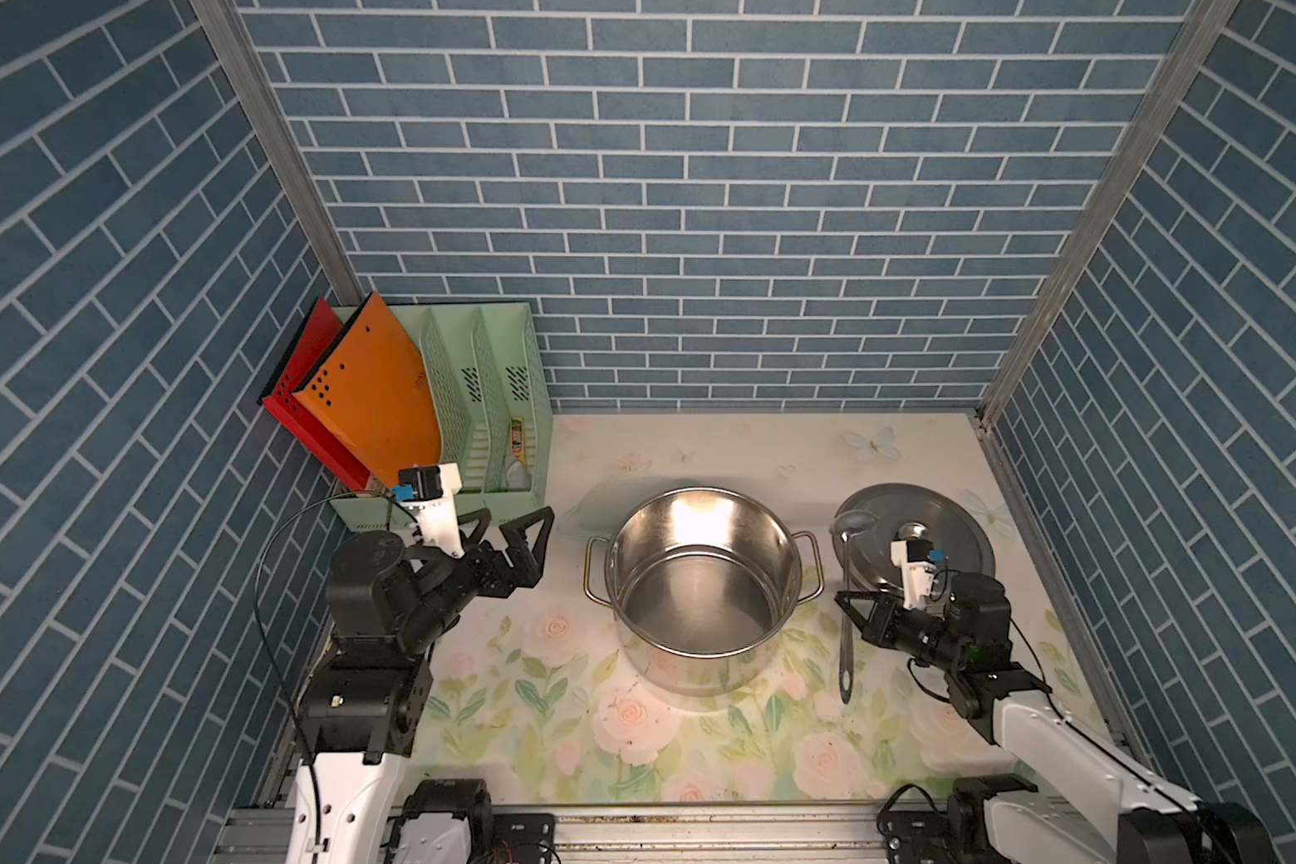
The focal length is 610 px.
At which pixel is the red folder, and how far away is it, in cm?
(322, 325), 91.7 cm
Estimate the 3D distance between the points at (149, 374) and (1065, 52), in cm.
115.4
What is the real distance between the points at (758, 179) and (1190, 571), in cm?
78.9
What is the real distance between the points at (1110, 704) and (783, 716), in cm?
50.6
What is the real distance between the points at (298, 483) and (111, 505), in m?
0.30
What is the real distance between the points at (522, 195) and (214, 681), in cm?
77.1
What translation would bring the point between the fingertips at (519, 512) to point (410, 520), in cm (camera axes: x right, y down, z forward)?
-7.0, -0.1, -11.8
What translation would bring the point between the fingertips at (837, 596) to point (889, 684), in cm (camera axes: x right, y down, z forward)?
8.2, 13.5, 2.9
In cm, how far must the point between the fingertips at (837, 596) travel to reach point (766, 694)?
17.4
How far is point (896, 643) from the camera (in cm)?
76.7
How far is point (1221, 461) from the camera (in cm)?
74.2
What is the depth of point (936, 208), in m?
0.95
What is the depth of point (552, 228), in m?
0.96
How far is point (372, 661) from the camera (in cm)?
50.5
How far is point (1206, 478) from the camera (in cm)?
76.6
